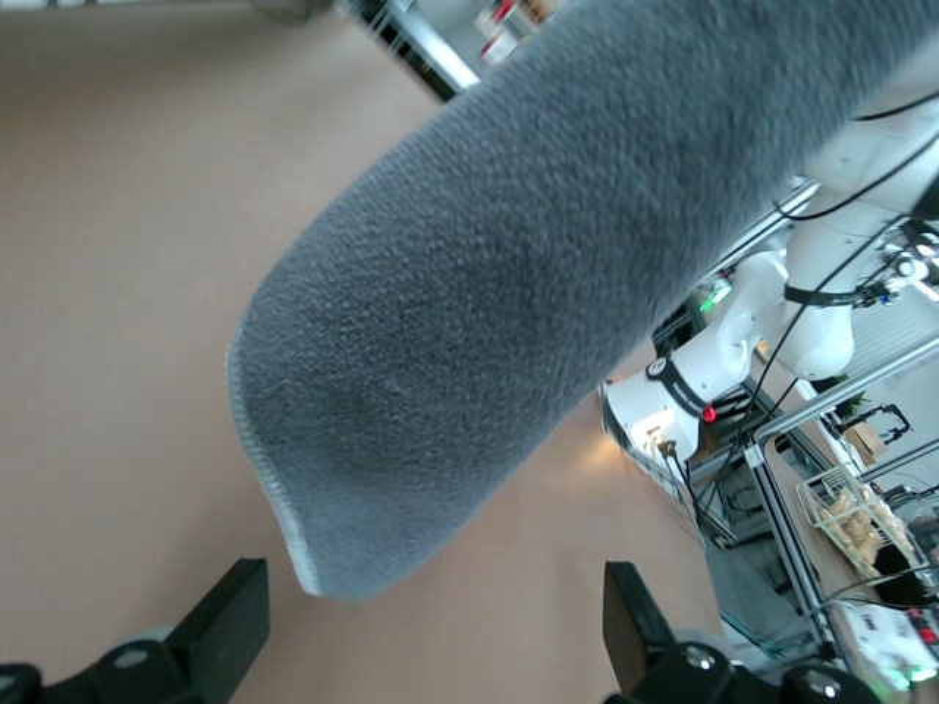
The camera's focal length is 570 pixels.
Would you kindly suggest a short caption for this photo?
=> A close-up of soft cloth in a robotics workspace.
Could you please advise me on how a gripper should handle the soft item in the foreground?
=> Please pinch a fold or edge of the cloth gently but firmly, so that it doesn't slip or snag.
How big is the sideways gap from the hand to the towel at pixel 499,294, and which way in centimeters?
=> right: 1.7
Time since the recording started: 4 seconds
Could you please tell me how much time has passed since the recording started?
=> It has been 4 seconds since the recording started.
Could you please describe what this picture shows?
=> A grey, fuzzy piece of fabric hangs in front of two black gripper fingers above a plain tan surface, with white robot arms, metal frames and a wire basket in the background.
